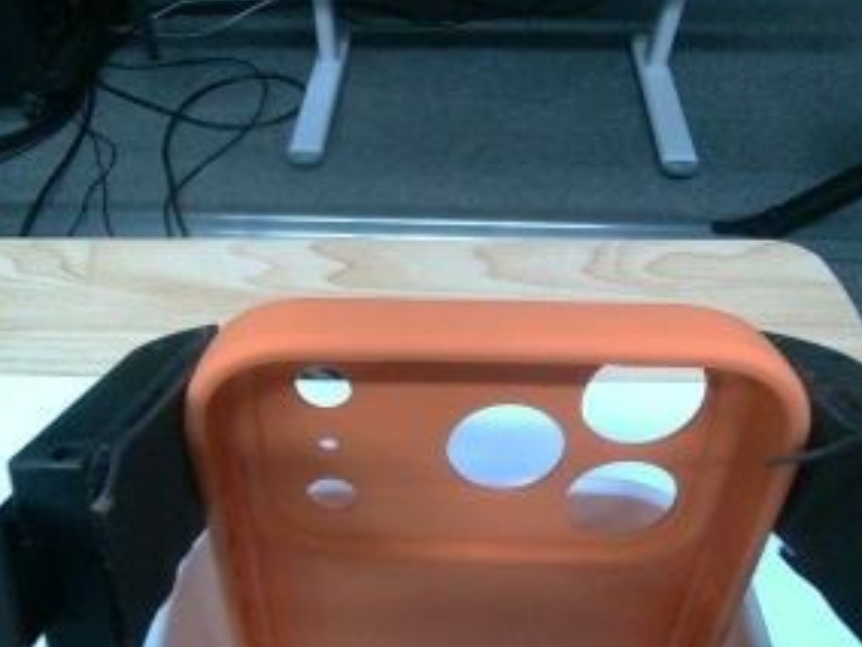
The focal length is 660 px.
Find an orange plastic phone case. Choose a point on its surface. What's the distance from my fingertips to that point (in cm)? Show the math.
Where the fingertips would meet: pixel (464, 371), depth ~ 11.2 cm
Orange plastic phone case: pixel (432, 578), depth ~ 9.8 cm
Forward = object depth - fingertip depth = 9.8 - 11.2 = -1.4 cm
Right of the fingertips ~ -0.6 cm
Down from the fingertips ~ 3.0 cm
Distance = sqrt(forward**2 + right**2 + down**2) = sqrt((-1.4)**2 + (-0.6)**2 + 3.0**2) = 3.4 cm
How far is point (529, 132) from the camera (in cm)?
139.9
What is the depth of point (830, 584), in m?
0.08
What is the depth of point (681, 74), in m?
1.53
